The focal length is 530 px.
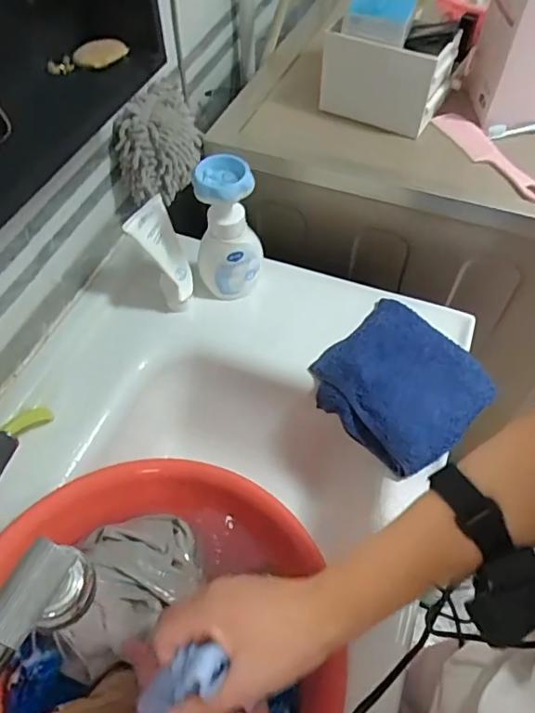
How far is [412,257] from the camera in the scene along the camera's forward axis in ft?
2.58

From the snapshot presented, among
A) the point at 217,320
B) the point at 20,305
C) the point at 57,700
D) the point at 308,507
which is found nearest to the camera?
the point at 57,700

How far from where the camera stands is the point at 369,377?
2.073 feet

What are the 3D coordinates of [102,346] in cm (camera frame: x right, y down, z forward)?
(-22.9, -1.4, 73.0)

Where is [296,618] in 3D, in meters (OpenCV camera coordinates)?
(0.018, 0.163, 0.326)

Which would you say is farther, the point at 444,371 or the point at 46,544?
the point at 444,371

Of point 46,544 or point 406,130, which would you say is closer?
point 46,544

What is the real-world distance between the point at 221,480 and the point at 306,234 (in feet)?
1.34

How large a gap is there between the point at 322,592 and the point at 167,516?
297mm

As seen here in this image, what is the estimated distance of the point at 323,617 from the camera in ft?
1.07

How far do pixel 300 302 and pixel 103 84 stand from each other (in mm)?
389

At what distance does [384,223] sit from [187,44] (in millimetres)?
502

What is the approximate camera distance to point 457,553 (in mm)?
338

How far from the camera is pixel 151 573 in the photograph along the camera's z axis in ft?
1.72

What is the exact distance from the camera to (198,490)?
0.60 metres

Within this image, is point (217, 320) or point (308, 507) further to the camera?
point (217, 320)

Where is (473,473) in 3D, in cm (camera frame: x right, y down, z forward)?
(14.1, 8.1, 36.1)

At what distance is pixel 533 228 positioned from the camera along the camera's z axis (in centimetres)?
67.1

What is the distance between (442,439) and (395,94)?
0.47m

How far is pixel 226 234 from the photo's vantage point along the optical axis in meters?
0.65

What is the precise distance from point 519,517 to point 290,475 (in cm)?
39.5

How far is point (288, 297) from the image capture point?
78.5cm

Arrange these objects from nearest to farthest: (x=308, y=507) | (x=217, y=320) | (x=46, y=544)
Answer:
(x=46, y=544) → (x=308, y=507) → (x=217, y=320)
